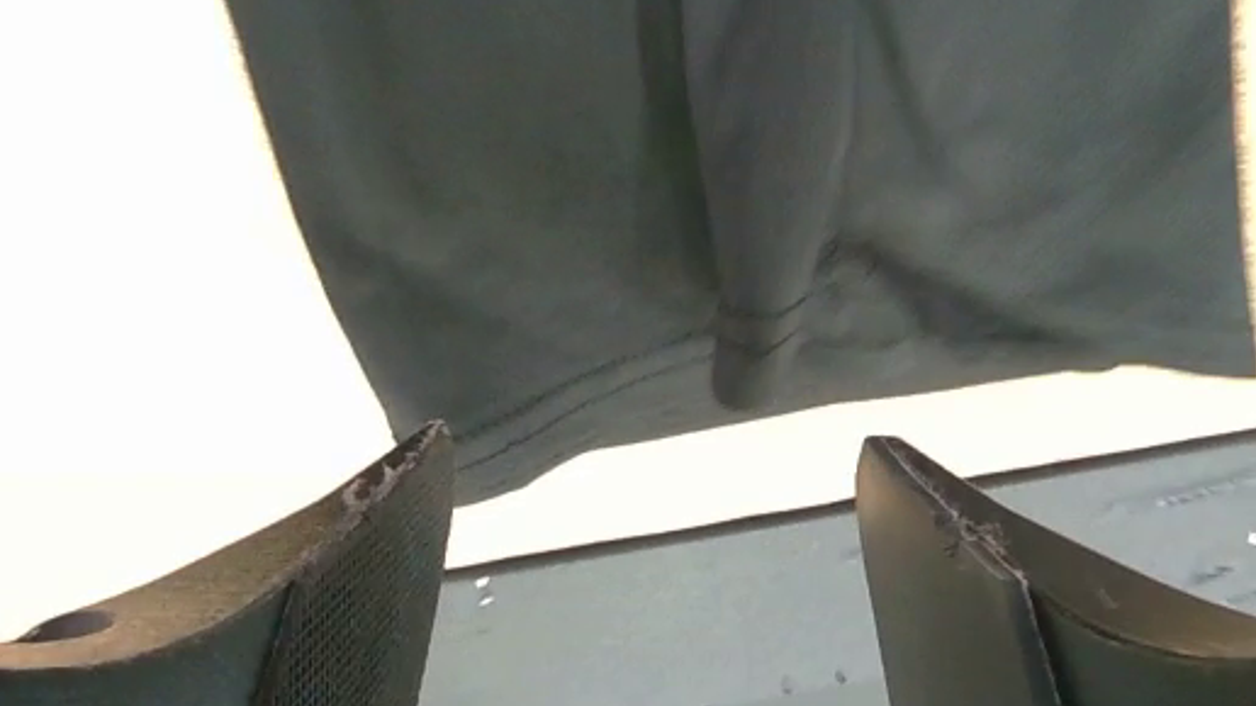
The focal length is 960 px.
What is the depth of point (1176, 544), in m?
0.271
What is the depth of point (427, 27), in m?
0.176
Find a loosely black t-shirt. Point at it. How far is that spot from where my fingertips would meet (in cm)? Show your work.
Where the fingertips would meet: pixel (662, 458), depth ≈ 14.9 cm
Loosely black t-shirt: pixel (707, 91), depth ≈ 18.9 cm
Ahead = object depth - fingertip depth = 18.9 - 14.9 = 4.0 cm
Right of the fingertips ≈ 0.8 cm
Down from the fingertips ≈ -6.8 cm
Straight-line distance = √(ahead² + right² + down²) = √(4.0² + 0.8² + (-6.8)²) = 7.9 cm
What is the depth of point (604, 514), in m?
0.239
